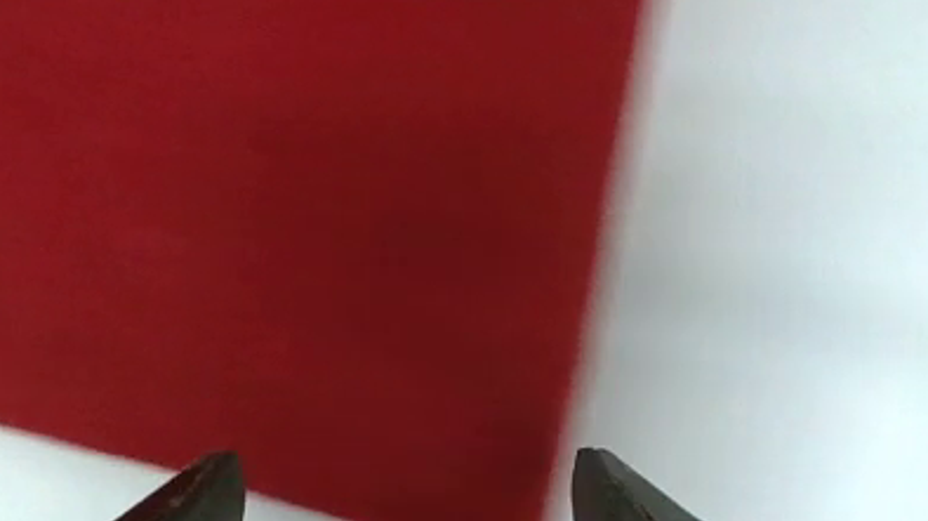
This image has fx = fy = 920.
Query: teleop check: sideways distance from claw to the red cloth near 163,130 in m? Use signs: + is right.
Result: -0.044
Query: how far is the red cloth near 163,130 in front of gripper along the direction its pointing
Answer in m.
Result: 0.059
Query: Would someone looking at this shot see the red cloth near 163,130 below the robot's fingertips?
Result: no
